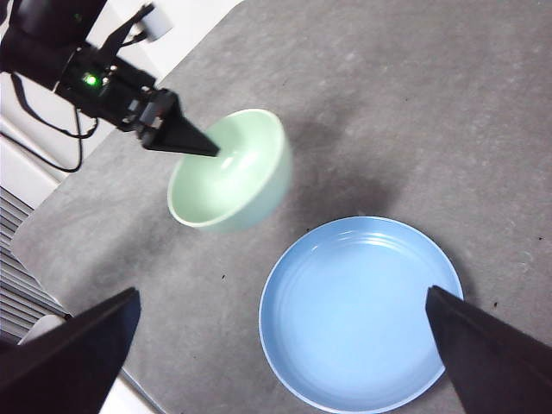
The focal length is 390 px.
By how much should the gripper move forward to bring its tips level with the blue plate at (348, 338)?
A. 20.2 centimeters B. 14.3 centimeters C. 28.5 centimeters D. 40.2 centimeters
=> A.
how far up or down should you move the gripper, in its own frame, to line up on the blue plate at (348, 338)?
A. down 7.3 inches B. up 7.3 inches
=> A.
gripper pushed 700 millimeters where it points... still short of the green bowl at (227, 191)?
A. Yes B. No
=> B.
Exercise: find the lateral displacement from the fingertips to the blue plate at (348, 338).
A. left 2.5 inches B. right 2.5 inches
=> B.
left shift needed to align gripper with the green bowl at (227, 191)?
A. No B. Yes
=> B.
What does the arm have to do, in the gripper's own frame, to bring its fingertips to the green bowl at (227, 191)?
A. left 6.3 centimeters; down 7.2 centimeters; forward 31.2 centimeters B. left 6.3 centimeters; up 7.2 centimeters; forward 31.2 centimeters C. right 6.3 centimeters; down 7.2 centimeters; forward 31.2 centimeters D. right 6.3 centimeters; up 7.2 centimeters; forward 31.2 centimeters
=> A.
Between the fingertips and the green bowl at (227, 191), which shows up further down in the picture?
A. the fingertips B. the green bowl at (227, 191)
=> A.
